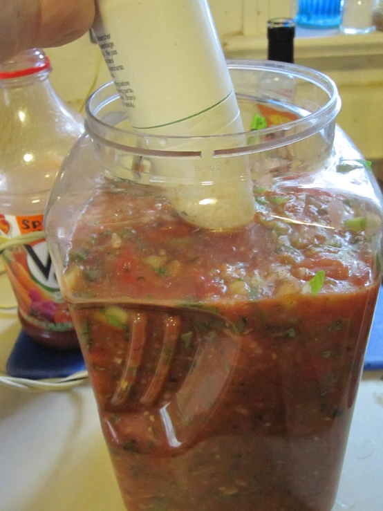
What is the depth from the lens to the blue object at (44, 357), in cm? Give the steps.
Edges: (12, 348), (85, 369)
Actual size across the line of sight: about 10.0 cm
Size in pixels = sqrt((85 - 12)^2 + (369 - 348)^2) = 76 px
Focal length: about 480 px
Depth = focal length * actual size / size in pixels = 480 * 10.0 / 76 = 63.2 cm
